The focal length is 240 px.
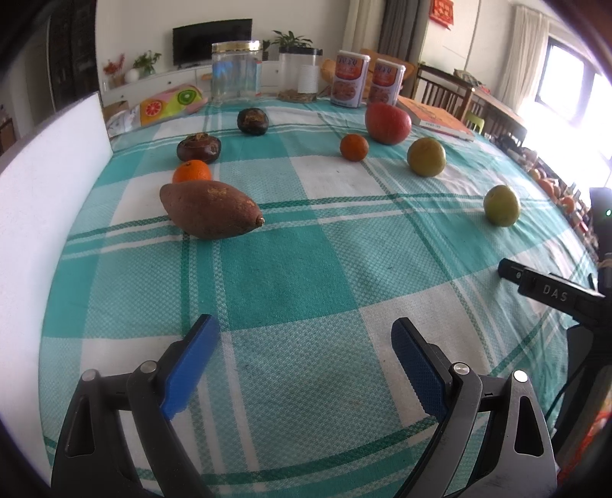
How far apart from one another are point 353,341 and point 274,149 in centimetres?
21.3

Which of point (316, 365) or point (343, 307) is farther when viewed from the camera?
point (343, 307)

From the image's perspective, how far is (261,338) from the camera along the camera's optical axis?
0.382 ft

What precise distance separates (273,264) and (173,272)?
6.5 centimetres

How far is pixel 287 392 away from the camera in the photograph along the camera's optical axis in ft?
0.330

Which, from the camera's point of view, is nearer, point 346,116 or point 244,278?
point 244,278

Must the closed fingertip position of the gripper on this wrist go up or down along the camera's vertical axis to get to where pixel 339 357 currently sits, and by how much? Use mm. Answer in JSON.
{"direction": "down", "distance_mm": 19}

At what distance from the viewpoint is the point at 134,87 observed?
1561mm

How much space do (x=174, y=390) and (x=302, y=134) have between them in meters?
0.300

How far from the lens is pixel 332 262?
0.153 m

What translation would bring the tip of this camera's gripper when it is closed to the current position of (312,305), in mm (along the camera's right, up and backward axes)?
(5, 5, -2)

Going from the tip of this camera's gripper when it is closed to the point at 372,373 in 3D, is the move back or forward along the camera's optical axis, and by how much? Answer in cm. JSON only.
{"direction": "back", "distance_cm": 2.1}

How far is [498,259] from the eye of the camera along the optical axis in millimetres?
178

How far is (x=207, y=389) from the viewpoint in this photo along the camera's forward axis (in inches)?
3.75

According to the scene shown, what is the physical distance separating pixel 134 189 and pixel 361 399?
25.2 centimetres

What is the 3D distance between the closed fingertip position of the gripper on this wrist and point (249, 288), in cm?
3.4

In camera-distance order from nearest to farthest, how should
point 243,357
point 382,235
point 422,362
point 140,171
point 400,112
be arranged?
point 422,362 < point 243,357 < point 382,235 < point 140,171 < point 400,112

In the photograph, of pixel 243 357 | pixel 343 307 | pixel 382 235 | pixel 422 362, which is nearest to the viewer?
pixel 422 362

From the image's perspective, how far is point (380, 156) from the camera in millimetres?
267

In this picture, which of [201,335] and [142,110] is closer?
[201,335]

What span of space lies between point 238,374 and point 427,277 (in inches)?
5.44

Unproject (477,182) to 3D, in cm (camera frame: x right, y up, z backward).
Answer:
(26.5, 10.9, -27.6)

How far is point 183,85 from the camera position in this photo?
316 millimetres

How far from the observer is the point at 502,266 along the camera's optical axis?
6.40 inches

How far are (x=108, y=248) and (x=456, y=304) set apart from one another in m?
0.263

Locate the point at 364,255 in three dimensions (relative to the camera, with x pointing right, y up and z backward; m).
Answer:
(0.042, -0.001, -0.159)

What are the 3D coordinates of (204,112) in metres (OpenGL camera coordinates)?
(-0.167, 0.238, -0.323)
